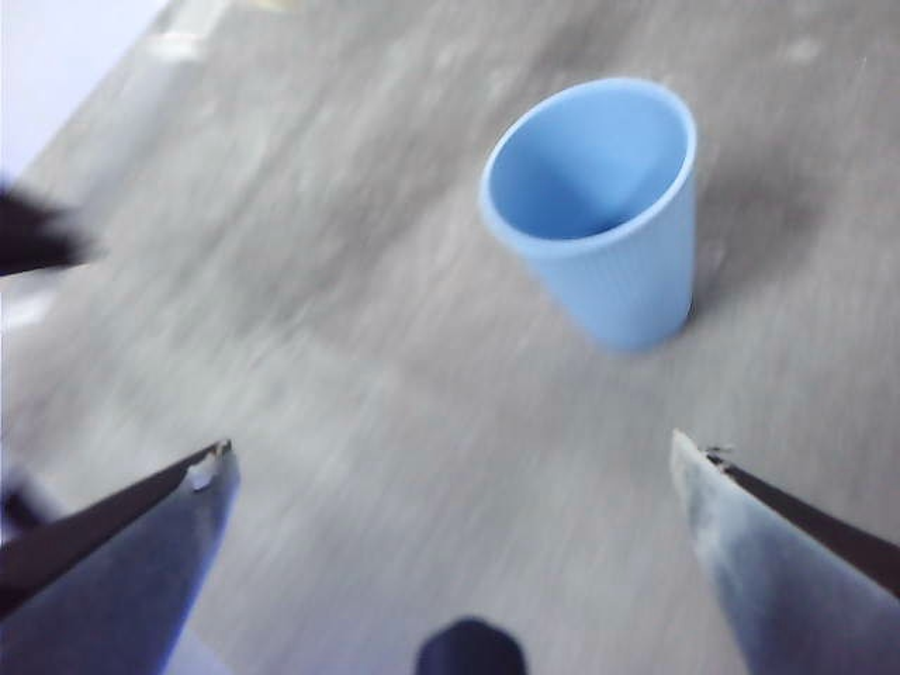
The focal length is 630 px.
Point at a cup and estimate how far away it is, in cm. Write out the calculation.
Position in the image: (588, 179)
Endpoints: (584, 327), (590, 82)
Apparent span = sqrt((590 - 584)^2 + (327 - 82)^2) = 245 px
True span: about 10.6 cm
Depth = focal length * true span / apparent span = 630 * 10.6 / 245 = 27.3 cm
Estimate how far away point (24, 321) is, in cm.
57.3
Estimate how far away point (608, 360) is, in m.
0.319
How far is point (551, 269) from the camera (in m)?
0.247
